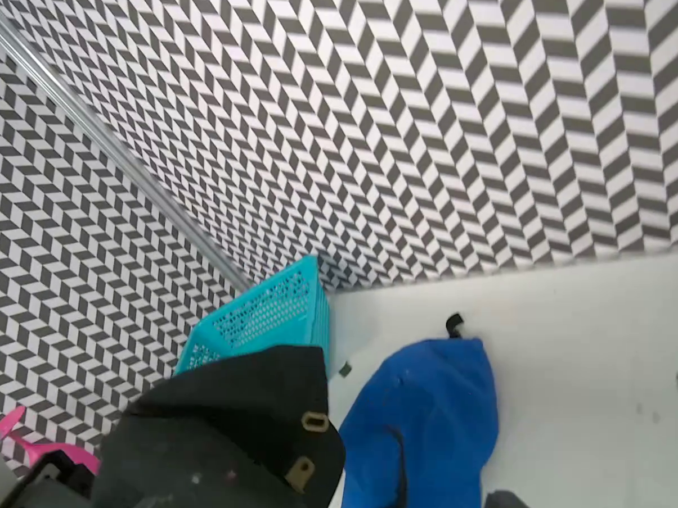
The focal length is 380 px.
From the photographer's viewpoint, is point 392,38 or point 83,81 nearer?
point 392,38

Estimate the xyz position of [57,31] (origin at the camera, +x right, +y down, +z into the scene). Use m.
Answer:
(-0.465, -0.341, 0.590)

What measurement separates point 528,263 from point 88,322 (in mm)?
784

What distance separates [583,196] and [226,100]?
1.586ft

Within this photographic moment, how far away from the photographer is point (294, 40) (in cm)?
46.9

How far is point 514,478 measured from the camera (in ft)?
1.24

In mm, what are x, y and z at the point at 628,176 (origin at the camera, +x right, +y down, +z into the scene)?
(300, -74, 452)

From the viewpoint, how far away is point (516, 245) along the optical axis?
564 millimetres

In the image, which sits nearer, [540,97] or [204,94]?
[540,97]

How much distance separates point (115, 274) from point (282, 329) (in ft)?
1.24

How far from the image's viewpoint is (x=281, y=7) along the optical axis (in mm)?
445

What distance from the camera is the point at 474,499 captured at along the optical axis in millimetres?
379

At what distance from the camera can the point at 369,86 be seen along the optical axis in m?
0.48

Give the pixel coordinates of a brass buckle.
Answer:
(314, 422)

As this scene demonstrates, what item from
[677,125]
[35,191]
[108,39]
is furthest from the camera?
[35,191]

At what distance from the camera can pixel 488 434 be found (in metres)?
0.41

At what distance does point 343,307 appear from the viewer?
71.6cm

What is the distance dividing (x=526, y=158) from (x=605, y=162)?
72mm
